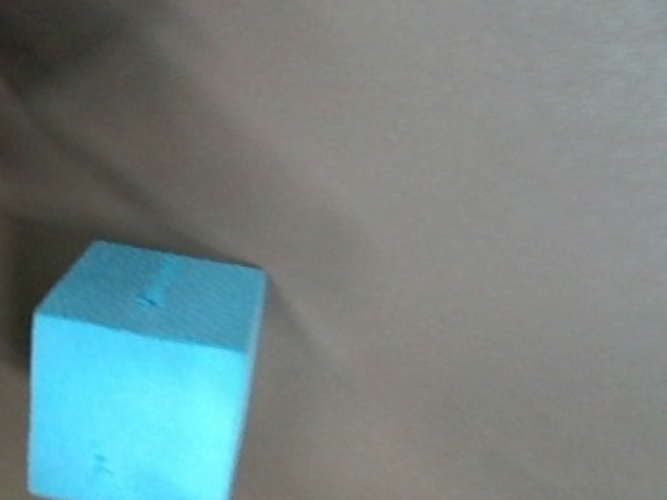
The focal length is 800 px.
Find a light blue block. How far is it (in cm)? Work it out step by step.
Position in the image: (143, 335)
Edge pixels: (32, 364), (247, 402)
Size in pixels = √((247 - 32)² + (402 - 364)²) = 218 px
True size ≈ 5.9 cm
Depth = focal length · true size / size in pixels = 800 · 5.9 / 218 = 21.7 cm
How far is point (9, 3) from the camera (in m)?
0.243
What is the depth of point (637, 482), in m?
0.271
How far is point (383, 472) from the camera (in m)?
0.283
